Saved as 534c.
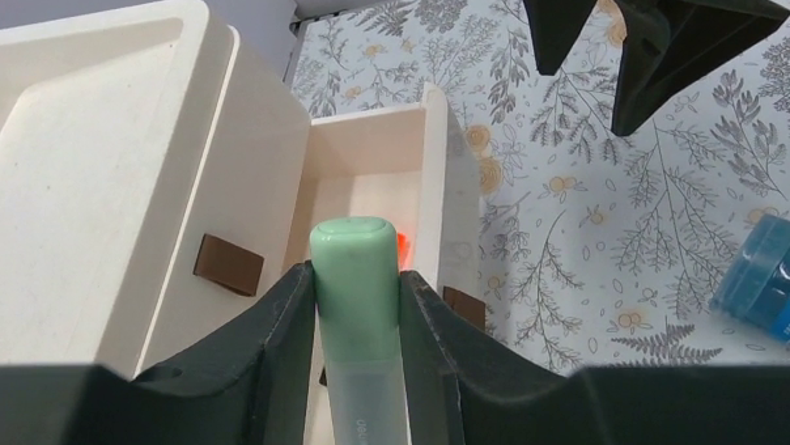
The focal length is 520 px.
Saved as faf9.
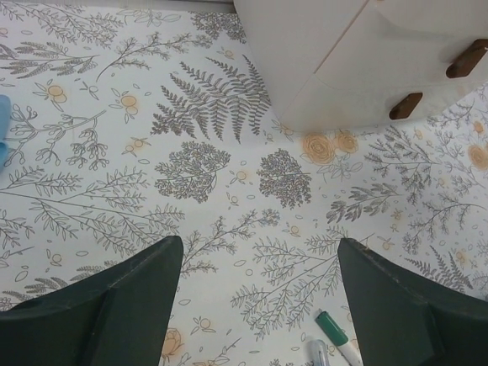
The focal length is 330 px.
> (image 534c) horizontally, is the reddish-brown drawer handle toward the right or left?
left
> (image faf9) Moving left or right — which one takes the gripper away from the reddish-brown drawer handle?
left
